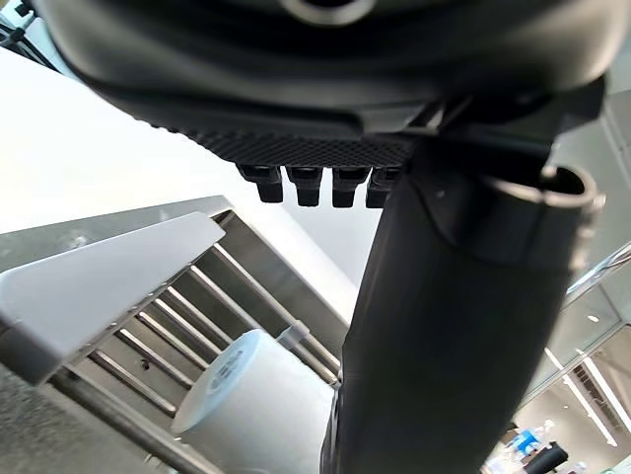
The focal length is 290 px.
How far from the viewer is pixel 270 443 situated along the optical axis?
166 mm

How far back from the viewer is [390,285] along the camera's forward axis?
0.06 metres

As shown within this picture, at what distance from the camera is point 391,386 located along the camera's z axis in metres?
0.06

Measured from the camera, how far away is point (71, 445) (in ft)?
0.21

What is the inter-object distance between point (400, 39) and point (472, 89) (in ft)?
0.04

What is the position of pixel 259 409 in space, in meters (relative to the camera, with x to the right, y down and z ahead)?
(-0.041, 0.092, 0.170)

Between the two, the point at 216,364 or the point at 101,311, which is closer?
the point at 101,311

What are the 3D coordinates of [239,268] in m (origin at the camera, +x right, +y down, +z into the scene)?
(-0.121, 0.023, 0.391)

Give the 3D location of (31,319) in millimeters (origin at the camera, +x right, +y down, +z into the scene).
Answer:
(-88, 20, 84)

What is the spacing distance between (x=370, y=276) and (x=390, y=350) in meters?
0.02

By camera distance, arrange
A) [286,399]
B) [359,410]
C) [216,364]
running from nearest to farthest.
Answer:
[359,410] < [286,399] < [216,364]

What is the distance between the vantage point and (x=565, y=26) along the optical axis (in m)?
0.04

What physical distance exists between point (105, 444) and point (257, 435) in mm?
110

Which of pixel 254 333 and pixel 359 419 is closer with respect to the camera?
pixel 359 419

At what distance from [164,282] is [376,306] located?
5.46 inches

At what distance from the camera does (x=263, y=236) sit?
0.41 metres

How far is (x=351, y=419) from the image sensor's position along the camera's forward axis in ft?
0.23

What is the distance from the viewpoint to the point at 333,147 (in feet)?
0.23

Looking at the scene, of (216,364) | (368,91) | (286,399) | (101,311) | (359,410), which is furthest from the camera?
(216,364)

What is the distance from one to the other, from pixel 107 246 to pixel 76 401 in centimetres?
9.4

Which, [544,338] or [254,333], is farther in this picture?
[254,333]

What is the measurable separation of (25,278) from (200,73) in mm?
99

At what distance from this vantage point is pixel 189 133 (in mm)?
61
